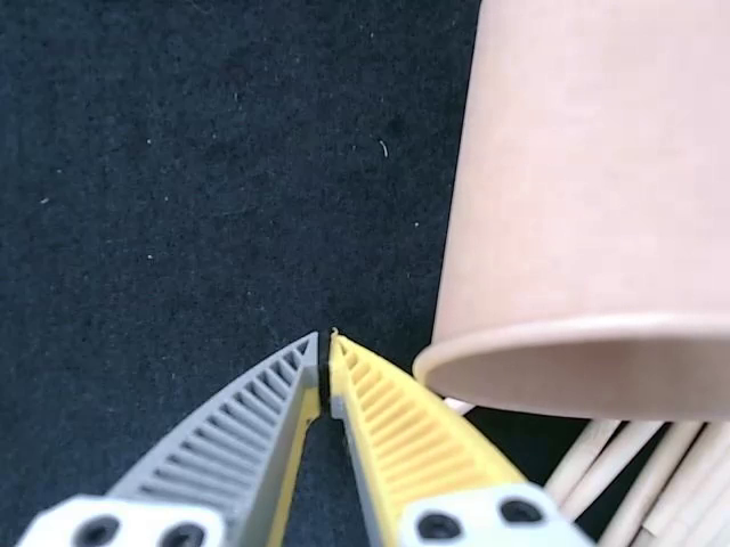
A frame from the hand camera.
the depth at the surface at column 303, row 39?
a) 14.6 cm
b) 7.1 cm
a
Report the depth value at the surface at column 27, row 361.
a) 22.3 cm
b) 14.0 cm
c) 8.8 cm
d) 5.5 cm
b
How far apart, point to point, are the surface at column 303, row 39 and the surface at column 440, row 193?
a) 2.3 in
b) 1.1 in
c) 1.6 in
a
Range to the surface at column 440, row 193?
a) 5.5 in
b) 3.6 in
a
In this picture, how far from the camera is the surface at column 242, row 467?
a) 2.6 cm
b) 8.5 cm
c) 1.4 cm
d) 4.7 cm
b
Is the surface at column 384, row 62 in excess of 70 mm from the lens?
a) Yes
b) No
a
